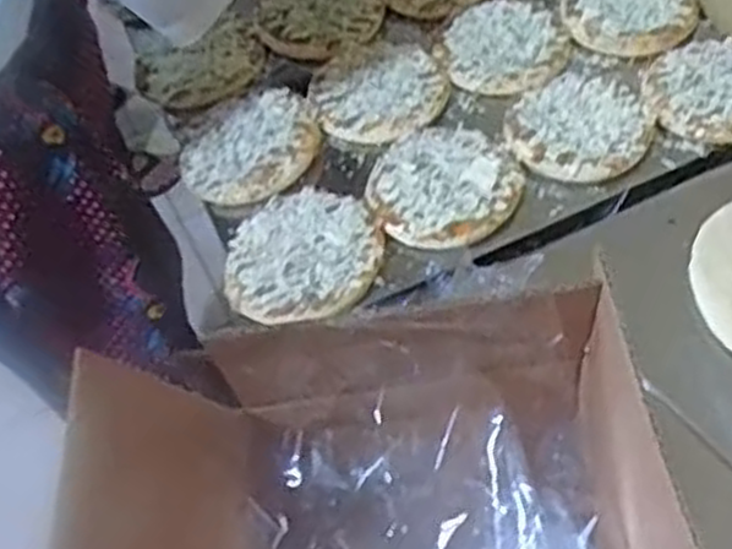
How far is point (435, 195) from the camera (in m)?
0.915
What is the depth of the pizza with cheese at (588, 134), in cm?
96.4
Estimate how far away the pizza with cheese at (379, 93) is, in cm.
102.0
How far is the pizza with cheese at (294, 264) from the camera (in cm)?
88.4
